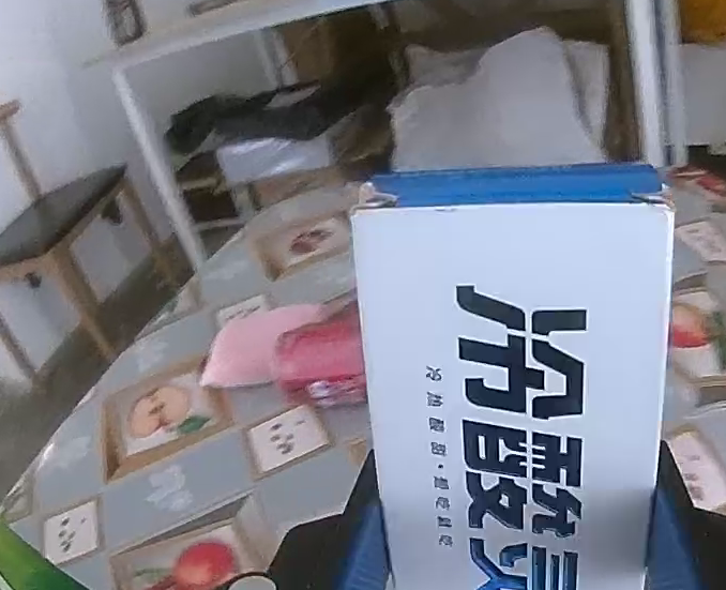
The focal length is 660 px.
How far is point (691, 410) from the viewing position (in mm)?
398

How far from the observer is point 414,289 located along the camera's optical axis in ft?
0.30

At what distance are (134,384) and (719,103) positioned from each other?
1599 millimetres

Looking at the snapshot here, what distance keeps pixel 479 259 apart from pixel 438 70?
161.7 centimetres

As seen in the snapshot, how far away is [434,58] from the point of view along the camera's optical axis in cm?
163.1

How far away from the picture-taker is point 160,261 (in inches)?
70.95

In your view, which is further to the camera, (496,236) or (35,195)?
(35,195)

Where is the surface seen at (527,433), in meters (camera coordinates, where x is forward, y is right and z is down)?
(0.094, 0.024, 0.021)

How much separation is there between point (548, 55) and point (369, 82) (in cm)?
44.1

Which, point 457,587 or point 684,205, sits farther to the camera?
point 684,205

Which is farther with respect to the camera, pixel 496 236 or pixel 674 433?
pixel 674 433

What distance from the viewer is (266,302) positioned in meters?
0.70

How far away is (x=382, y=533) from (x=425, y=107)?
145.1 cm

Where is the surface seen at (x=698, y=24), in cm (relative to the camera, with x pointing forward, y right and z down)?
(153.7, 88.9, -76.5)

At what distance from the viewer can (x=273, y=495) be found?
46.3 centimetres

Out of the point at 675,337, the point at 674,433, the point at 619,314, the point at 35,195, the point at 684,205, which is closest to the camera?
the point at 619,314

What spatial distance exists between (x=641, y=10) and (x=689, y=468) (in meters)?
0.73

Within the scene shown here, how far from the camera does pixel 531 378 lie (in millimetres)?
92

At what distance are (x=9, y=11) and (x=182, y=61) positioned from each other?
0.62 metres

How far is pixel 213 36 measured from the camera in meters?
1.22

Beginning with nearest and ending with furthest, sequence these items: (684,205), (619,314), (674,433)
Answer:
1. (619,314)
2. (674,433)
3. (684,205)

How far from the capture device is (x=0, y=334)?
1601 millimetres

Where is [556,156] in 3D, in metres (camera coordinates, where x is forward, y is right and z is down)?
(1.536, 0.463, -0.341)
